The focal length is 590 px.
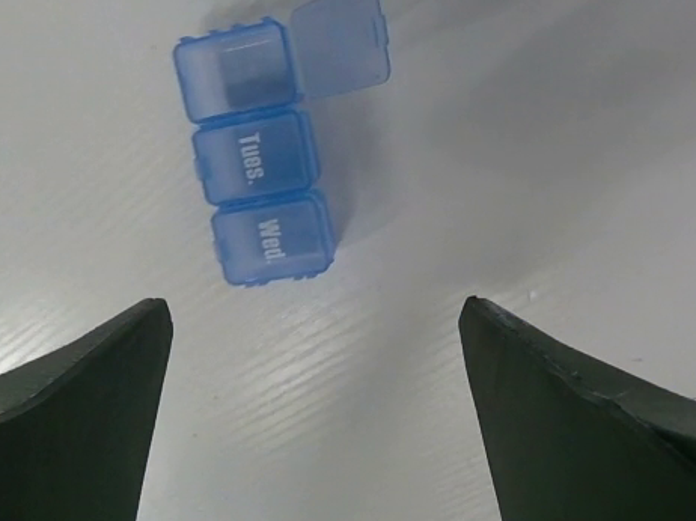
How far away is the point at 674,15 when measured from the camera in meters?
0.19

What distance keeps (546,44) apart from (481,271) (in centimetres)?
8.0

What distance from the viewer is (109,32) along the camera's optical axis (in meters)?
0.21

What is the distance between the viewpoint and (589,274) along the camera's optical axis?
0.696 ft

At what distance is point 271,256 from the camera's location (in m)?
0.20

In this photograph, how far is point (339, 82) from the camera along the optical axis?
0.668 ft

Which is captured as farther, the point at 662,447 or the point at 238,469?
the point at 238,469

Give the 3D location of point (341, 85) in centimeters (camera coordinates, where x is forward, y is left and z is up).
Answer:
(20.4, 0.3, 6.1)

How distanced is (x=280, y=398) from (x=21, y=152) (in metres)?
0.14

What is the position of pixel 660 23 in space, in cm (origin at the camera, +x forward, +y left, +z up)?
(18.9, -10.0, 7.6)

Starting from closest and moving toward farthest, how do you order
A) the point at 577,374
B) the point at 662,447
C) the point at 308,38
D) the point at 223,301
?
1. the point at 662,447
2. the point at 577,374
3. the point at 308,38
4. the point at 223,301

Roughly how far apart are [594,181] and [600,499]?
0.15 meters

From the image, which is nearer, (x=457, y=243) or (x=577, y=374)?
(x=577, y=374)

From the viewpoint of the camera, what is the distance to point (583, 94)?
19.7cm

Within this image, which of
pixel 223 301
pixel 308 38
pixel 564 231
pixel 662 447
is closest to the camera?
pixel 662 447

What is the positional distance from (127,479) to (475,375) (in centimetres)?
8.1

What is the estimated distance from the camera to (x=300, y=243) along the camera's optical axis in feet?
0.67

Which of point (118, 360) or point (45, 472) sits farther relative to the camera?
point (118, 360)

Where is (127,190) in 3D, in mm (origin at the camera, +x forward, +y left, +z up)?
(226, 86, 27)

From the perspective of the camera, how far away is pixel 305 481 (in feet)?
0.82

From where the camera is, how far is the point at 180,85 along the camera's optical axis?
195 millimetres

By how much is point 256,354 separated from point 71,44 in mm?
139

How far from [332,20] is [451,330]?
0.12m
